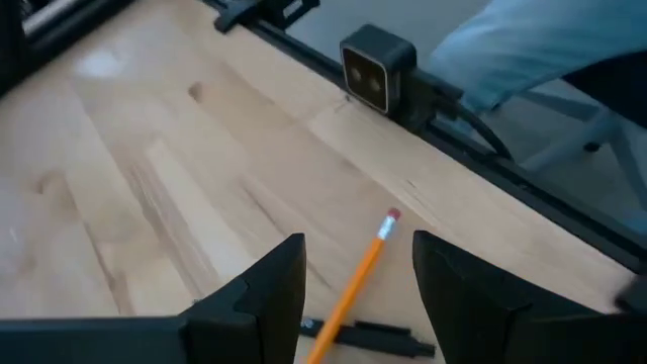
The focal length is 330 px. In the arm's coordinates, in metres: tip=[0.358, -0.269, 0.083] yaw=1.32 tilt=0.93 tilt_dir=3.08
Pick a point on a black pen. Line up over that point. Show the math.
Black pen: at (369, 331)
Spot straight below the gripper: (382, 299)
Gap right in the image ≈ -0.008 m
Gap up in the image ≈ -0.017 m
Image right, in the arm's axes = (cos(yaw), sin(yaw)) = (cos(1.32), sin(1.32)) = (0.248, 0.969)
Image up, in the arm's axes = (-sin(yaw), cos(yaw)) = (-0.969, 0.248)
Move = gap right · image right + gap up · image up = -0.008 · (0.248, 0.969) + (-0.017) · (-0.969, 0.248) = (0.014, -0.012) m
Goal = tip + move = (0.358, -0.269) + (0.014, -0.012) = (0.372, -0.281) m
Distance to move = √(0.014² + (-0.012)²) = 0.018 m
Lined up before moving (within 0.02 m)? 0.018 < 0.02, so yes
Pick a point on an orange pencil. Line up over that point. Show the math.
Orange pencil: at (353, 283)
Spot straight below the gripper: (382, 299)
Gap right in the image ≈ -0.015 m
Gap up in the image ≈ 0.009 m
Image right, in the arm's axes = (cos(yaw), sin(yaw)) = (cos(1.32), sin(1.32)) = (0.248, 0.969)
Image up, in the arm's axes = (-sin(yaw), cos(yaw)) = (-0.969, 0.248)
Move = gap right · image right + gap up · image up = -0.015 · (0.248, 0.969) + 0.009 · (-0.969, 0.248) = (-0.012, -0.012) m
Goal = tip + move = (0.358, -0.269) + (-0.012, -0.012) = (0.346, -0.281) m
Distance to move = √((-0.012)² + (-0.012)²) = 0.017 m
Lined up before moving (within 0.02 m)? 0.017 < 0.02, so yes
